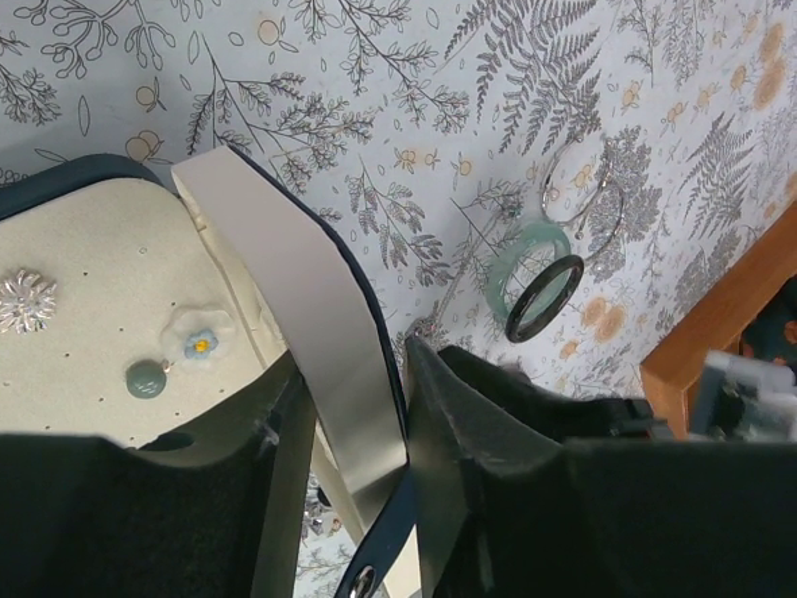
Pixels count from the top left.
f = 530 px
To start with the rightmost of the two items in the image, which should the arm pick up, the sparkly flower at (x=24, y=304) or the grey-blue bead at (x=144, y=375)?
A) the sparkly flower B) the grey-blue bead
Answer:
B) the grey-blue bead
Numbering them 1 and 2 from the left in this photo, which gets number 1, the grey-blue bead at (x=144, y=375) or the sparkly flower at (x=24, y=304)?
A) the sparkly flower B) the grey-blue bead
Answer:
A) the sparkly flower
